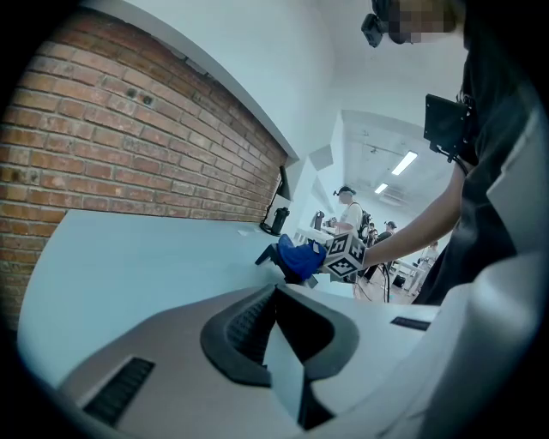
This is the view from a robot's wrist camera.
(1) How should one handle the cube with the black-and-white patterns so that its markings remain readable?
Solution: Avoid covering or scratching the patterned faces.
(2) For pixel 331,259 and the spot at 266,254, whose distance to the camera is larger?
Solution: the spot at 266,254
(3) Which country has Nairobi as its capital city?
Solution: Kenya.
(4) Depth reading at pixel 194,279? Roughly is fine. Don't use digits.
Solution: twenty-seven centimetres
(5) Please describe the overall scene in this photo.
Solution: The view is a wide, rounded one of an indoor room, with a pale tabletop beside a wall on the left. A person in dark clothing stands at the right with one arm extended over the table, near a blue object and a patterned black-and-white cube. Other people are visible in the background beneath ceiling lights.
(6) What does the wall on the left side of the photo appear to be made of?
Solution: The wall appears to be made of brick.
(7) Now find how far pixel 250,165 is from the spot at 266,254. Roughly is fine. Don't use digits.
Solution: sixty-four centimetres
